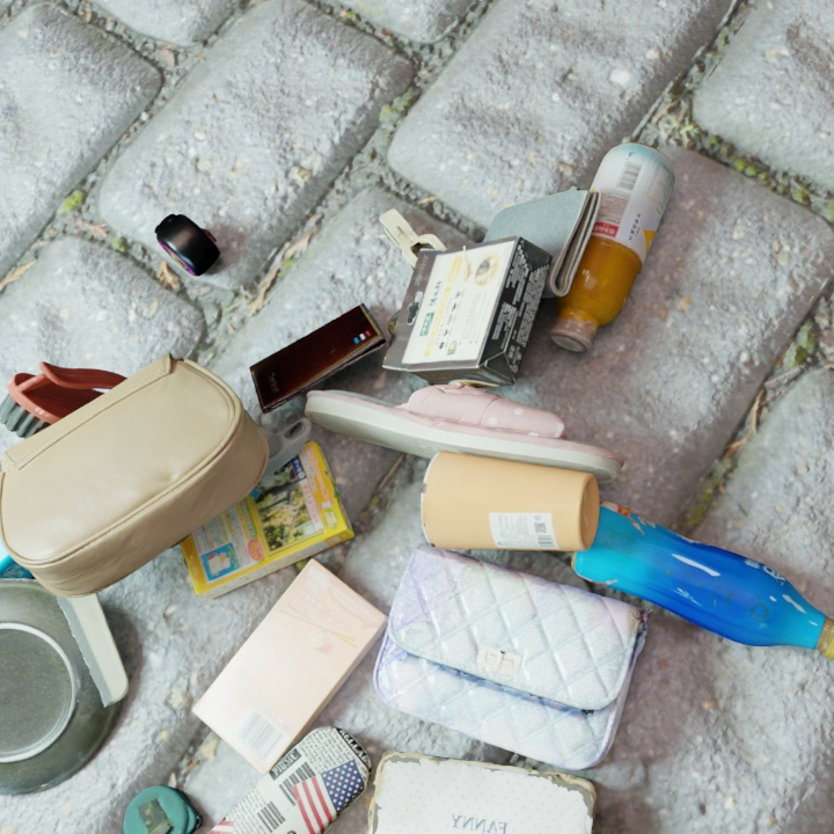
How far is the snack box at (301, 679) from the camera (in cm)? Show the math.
Edge pixels: (351, 587), (227, 744)
Real size ~ 16.4 cm
Size in pixels = sqrt((351 - 227)**2 + (744 - 587)**2) = 200 px
Focal length ~ 1060 px
Distance from the camera = focal length * real size / size in pixels = 1060 * 16.4 / 200 = 86.9 cm
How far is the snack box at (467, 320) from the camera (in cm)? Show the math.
Edge pixels: (493, 241), (446, 382)
Real size ~ 12.2 cm
Size in pixels = sqrt((493 - 446)**2 + (382 - 241)**2) = 149 px
Distance from the camera = focal length * real size / size in pixels = 1060 * 12.2 / 149 = 86.8 cm
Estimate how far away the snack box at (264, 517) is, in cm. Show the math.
Edge pixels: (183, 555), (336, 489)
Real size ~ 14.3 cm
Size in pixels = sqrt((336 - 183)**2 + (555 - 489)**2) = 167 px
Distance from the camera = focal length * real size / size in pixels = 1060 * 14.3 / 167 = 90.8 cm
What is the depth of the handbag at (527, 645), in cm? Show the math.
Edge pixels: (388, 622), (627, 696)
Real size ~ 19.4 cm
Size in pixels = sqrt((627 - 388)**2 + (696 - 622)**2) = 250 px
Distance from the camera = focal length * real size / size in pixels = 1060 * 19.4 / 250 = 82.3 cm
